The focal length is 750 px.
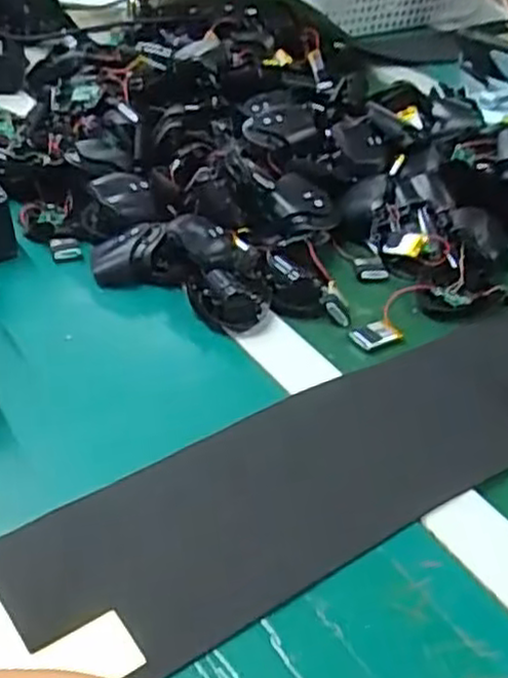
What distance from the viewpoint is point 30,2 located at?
35.78 inches

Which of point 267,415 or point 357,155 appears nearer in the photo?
point 267,415

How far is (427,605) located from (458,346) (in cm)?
22.1

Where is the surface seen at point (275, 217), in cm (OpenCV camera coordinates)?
(1.6, -9.5, 61.0)

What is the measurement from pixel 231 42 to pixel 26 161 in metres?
0.289

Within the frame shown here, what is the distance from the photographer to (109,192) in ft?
1.843

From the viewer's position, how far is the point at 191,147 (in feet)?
2.147

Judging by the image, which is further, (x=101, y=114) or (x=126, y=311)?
(x=101, y=114)

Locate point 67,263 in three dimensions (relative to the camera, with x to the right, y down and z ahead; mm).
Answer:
(-140, -56, 566)

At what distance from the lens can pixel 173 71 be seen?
707 millimetres

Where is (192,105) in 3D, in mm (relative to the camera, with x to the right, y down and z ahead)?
(-56, -208, 698)

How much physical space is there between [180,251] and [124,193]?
0.071 metres

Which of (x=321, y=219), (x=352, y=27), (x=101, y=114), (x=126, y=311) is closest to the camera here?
(x=126, y=311)

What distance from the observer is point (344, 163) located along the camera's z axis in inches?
24.87

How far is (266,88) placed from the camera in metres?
0.732

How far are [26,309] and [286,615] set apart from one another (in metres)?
0.295

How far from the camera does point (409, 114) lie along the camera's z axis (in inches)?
27.14

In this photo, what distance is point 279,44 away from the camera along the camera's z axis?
2.766 feet

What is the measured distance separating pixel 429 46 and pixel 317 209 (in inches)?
23.43

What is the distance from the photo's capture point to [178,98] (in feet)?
2.290

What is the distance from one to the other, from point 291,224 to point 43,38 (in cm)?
48.7

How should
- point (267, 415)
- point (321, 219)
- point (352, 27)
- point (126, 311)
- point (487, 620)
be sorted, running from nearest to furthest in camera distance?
point (487, 620) < point (267, 415) < point (126, 311) < point (321, 219) < point (352, 27)

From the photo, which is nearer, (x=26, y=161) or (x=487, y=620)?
(x=487, y=620)
